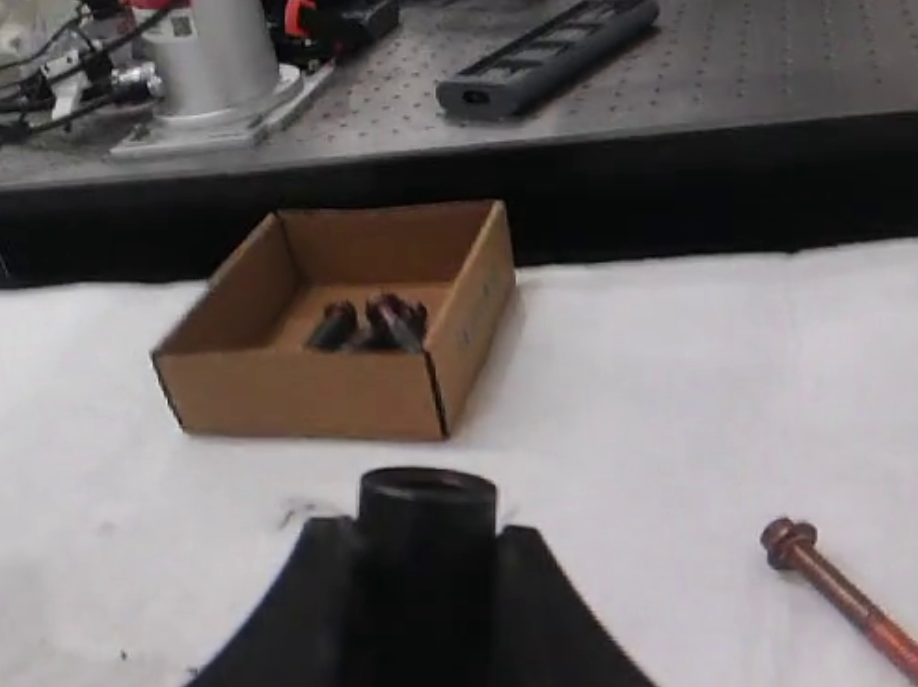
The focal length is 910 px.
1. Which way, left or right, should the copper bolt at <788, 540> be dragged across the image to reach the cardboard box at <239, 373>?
left
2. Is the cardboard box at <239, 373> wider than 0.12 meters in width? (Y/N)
Y.
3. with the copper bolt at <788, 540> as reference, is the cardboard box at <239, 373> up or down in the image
up
